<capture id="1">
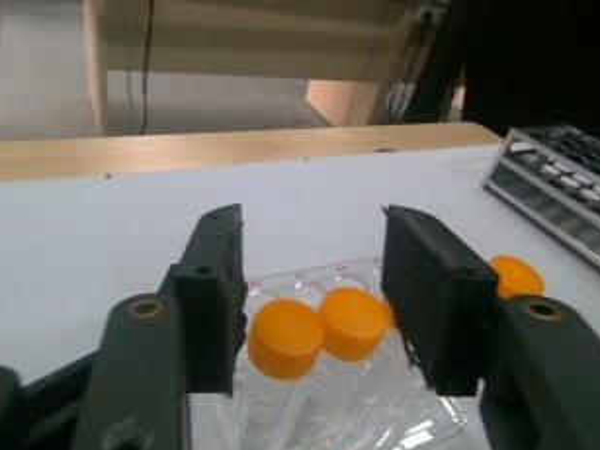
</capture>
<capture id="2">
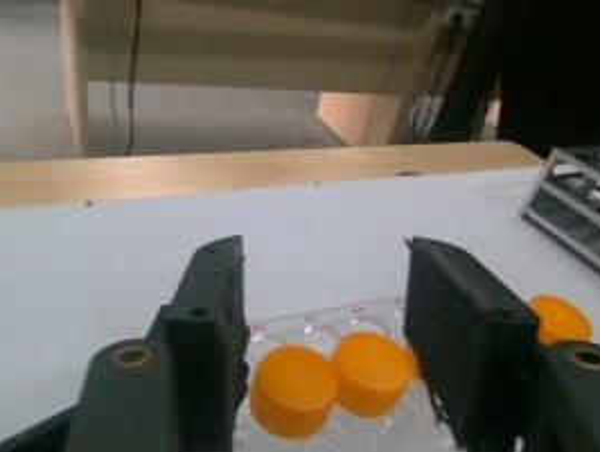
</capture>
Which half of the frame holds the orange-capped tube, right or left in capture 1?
right
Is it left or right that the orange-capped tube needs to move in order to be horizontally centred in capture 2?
left
